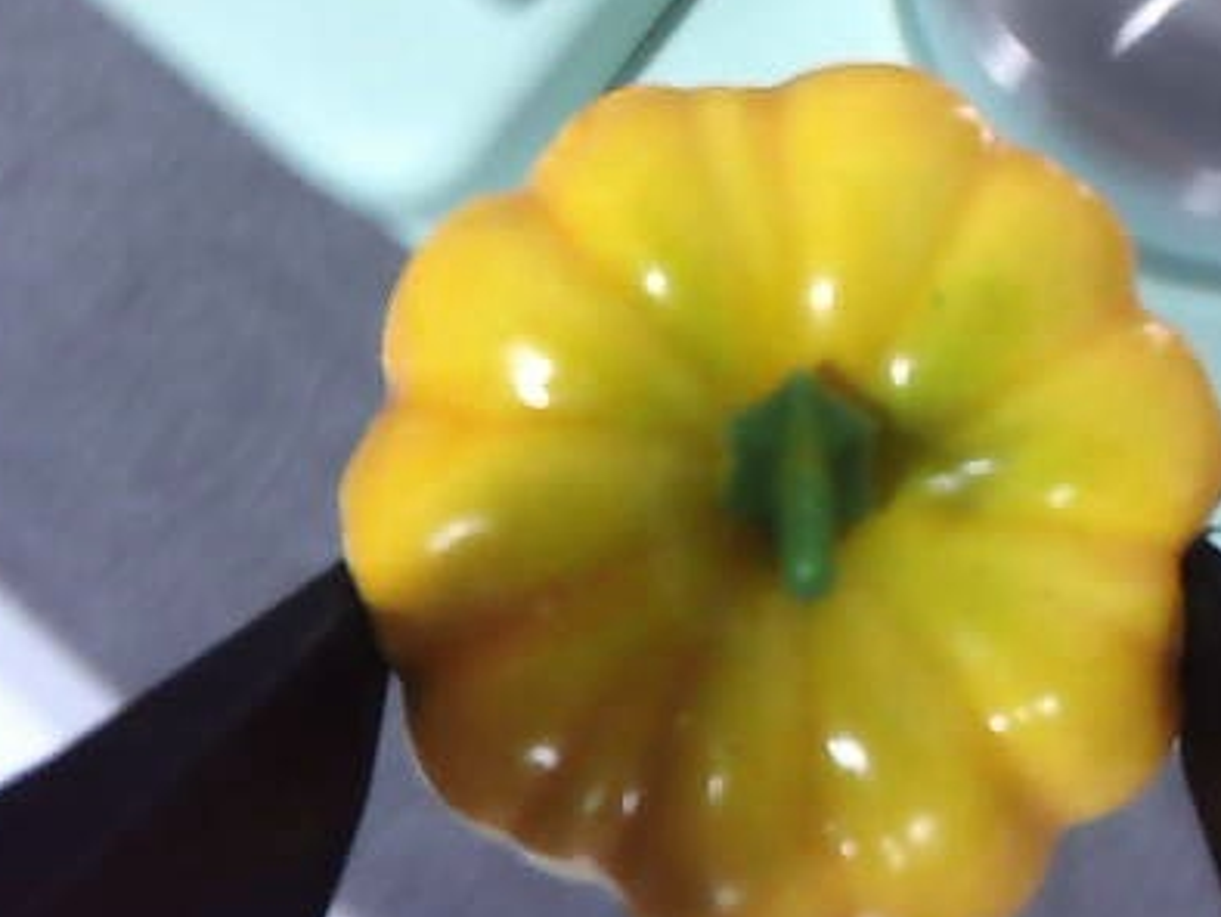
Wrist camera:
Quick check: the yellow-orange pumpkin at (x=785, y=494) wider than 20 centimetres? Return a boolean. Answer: false
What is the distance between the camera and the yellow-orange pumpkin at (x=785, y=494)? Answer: 99 millimetres
